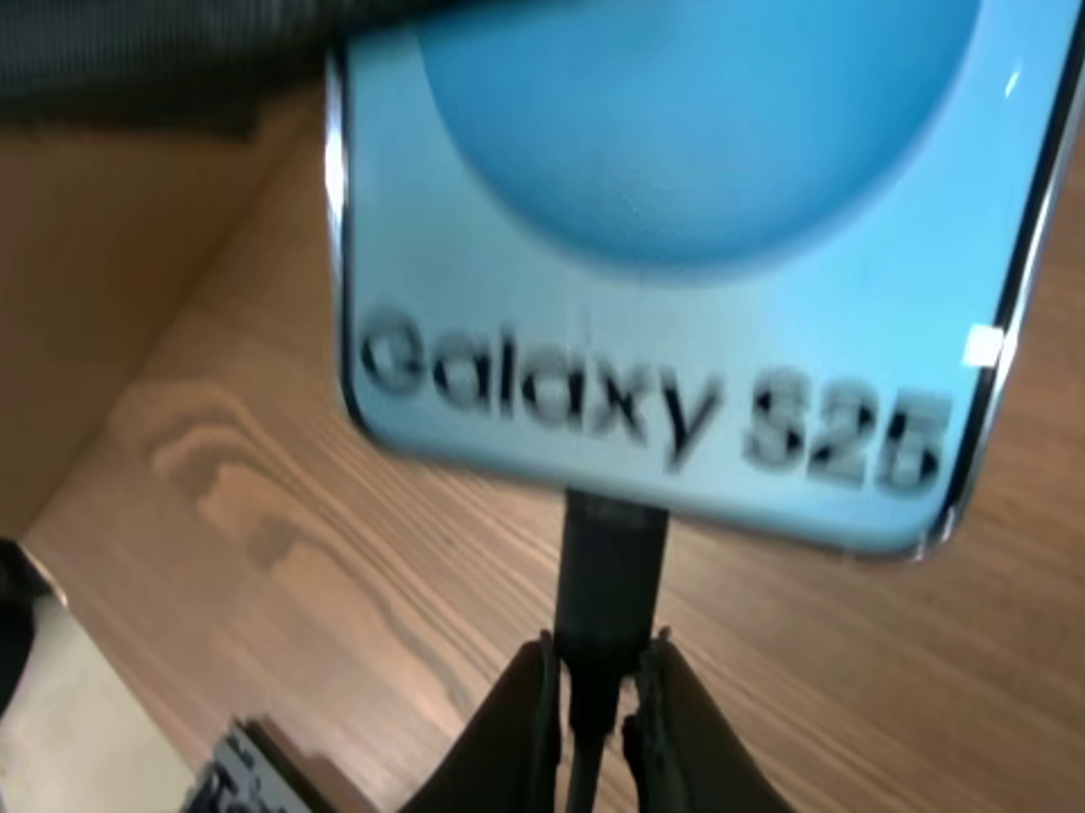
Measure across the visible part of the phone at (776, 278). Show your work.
Real span ≈ 6.9 cm
Endpoints: (337, 278), (1031, 278)
Span in pixels = 1031 - 337 = 694 px
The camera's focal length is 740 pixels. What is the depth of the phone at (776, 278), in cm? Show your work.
Distance = focal length × real span / span in pixels = 740 × 6.9 / 694 = 7.4 cm
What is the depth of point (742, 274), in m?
0.07
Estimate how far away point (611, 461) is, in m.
0.08
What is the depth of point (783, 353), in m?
0.07
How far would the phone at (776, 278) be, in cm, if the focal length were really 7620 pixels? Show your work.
Distance = focal length × real span / span in pixels = 7620 × 6.9 / 694 = 75.8 cm
